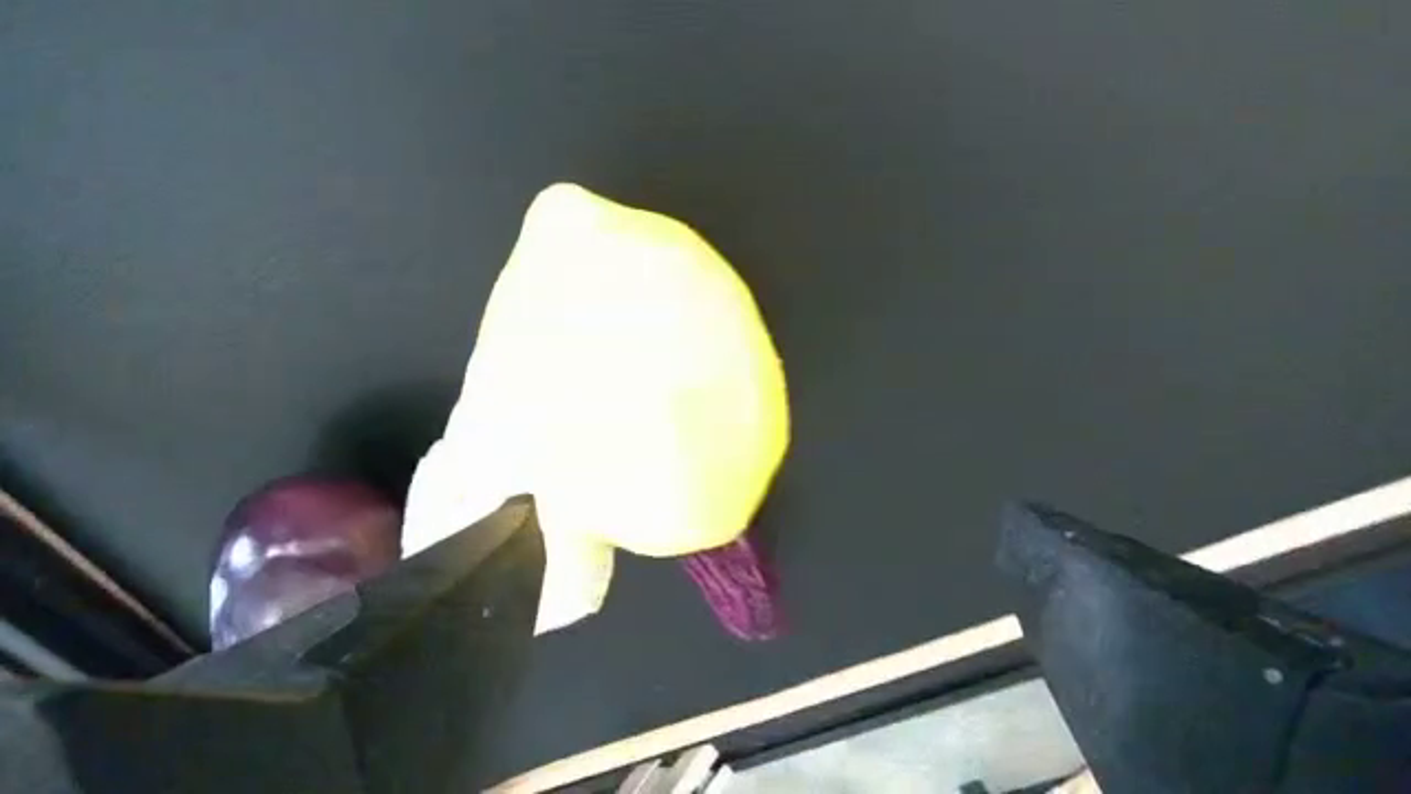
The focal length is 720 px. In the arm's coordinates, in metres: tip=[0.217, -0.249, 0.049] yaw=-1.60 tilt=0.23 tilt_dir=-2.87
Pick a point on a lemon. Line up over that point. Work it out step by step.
Lemon: pixel (629, 409)
Where the gripper would land: (737, 337)
Offset right in the image ≈ -0.022 m
Offset up in the image ≈ 0.011 m, ignoring height (the point only appears below the landing spot because of the viewpoint)
Image right, in the arm's axes = (cos(yaw), sin(yaw)) = (cos(-1.60), sin(-1.60)) = (-0.029, -1.000)
Image up, in the arm's axes = (-sin(yaw), cos(yaw)) = (1.000, -0.029)
Move = offset right × image right + offset up × image up = -0.022 × (-0.029, -1.000) + 0.011 × (1.000, -0.029) = (0.012, 0.022) m
Goal = tip + move = (0.217, -0.249) + (0.012, 0.022) = (0.229, -0.227) m
Length of the move = √(0.012² + 0.022²) = 0.025 m
Lined up already (within 0.02 m)? 0.025 ≥ 0.02, so no
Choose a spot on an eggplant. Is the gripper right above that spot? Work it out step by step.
Eggplant: pixel (298, 550)
Where the gripper would land: (737, 337)
Offset right in the image ≈ -0.092 m
Offset up in the image ≈ -0.028 m
Image right, in the arm's axes = (cos(yaw), sin(yaw)) = (cos(-1.60), sin(-1.60)) = (-0.029, -1.000)
Image up, in the arm's axes = (-sin(yaw), cos(yaw)) = (1.000, -0.029)
Move = offset right × image right + offset up × image up = -0.092 × (-0.029, -1.000) + (-0.028) × (1.000, -0.029) = (-0.025, 0.093) m
Goal = tip + move = (0.217, -0.249) + (-0.025, 0.093) = (0.192, -0.156) m
Length of the move = √((-0.025)² + 0.093²) = 0.096 m
Lined up (within 0.02 m)? 0.096 ≥ 0.02, so no
